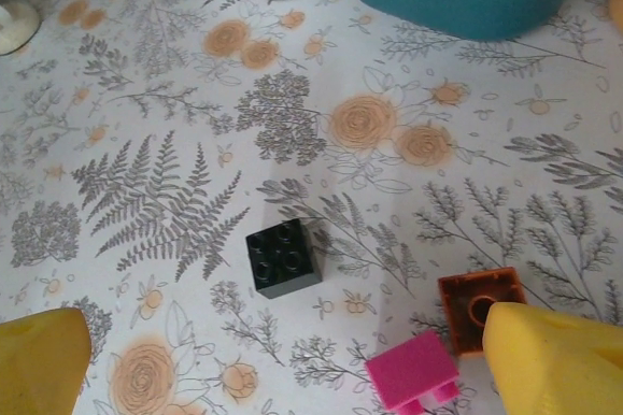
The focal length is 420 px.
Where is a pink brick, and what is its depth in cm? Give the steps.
Location: (414, 371)
Edges: (378, 395), (452, 358)
Apparent size = √((452 - 378)² + (395 - 358)²) = 83 px
Actual size ≈ 3.2 cm
Depth = focal length · actual size / apparent size = 420 · 3.2 / 83 = 16.2 cm
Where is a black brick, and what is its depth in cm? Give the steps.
Location: (283, 256)
Edges: (270, 227), (292, 292)
Apparent size = √((292 - 270)² + (292 - 227)²) = 69 px
Actual size ≈ 3.6 cm
Depth = focal length · actual size / apparent size = 420 · 3.6 / 69 = 21.9 cm
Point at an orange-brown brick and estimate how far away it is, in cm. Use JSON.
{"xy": [478, 299], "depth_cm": 17.5}
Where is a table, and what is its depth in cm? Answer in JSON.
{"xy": [150, 71], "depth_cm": 35.5}
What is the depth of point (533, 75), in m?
0.24
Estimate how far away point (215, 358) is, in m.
0.22
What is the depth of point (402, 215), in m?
0.23
